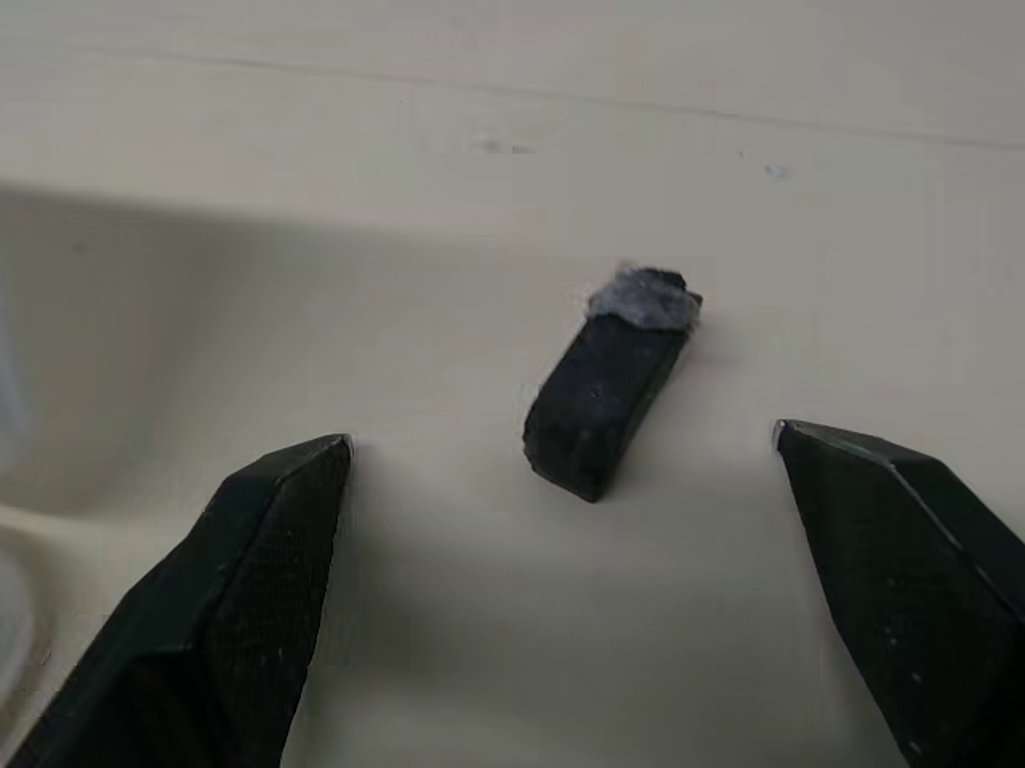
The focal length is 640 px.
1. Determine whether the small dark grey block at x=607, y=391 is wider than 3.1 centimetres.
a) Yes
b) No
b) No
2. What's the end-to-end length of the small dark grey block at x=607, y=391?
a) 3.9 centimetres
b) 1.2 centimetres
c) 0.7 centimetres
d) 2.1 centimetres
a) 3.9 centimetres
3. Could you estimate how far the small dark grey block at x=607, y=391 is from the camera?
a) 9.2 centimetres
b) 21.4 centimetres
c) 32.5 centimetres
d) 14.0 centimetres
a) 9.2 centimetres
